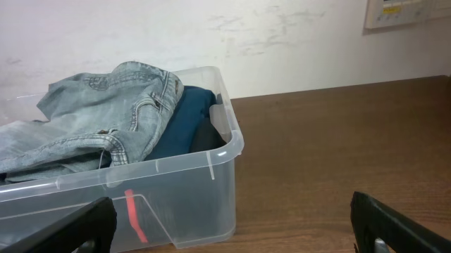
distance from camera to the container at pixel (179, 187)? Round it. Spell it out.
twenty-one centimetres
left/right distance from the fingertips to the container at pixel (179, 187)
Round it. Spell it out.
left: four centimetres
